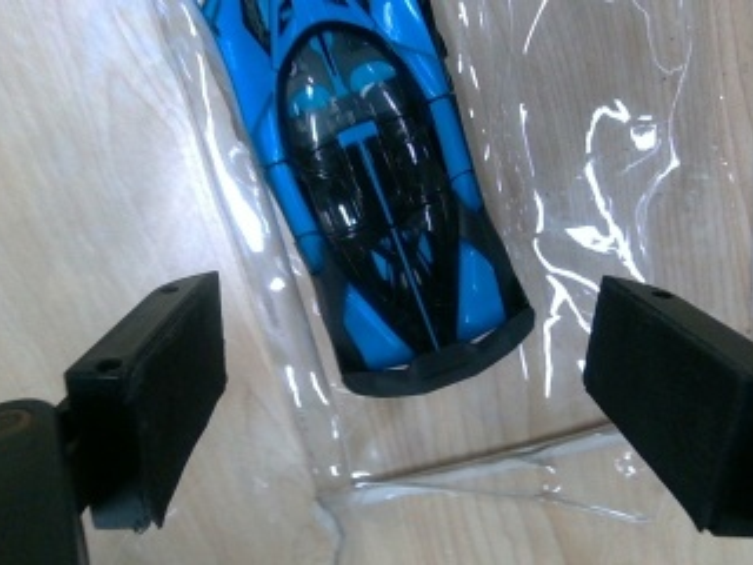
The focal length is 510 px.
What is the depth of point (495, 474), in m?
0.235
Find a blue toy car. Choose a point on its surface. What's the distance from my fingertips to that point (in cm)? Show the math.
Where the fingertips would meet: at (395, 312), depth: about 11.2 cm
Blue toy car: at (347, 102), depth: about 15.3 cm
Ahead = object depth - fingertip depth = 15.3 - 11.2 = 4.1 cm
Right of the fingertips: about -1.1 cm
Down from the fingertips: about -6.0 cm
Straight-line distance = sqrt(ahead^2 + right^2 + down^2) = sqrt(4.1^2 + (-1.1)^2 + (-6.0)^2) = 7.3 cm
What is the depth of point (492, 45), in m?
0.173
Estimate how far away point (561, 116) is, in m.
0.182
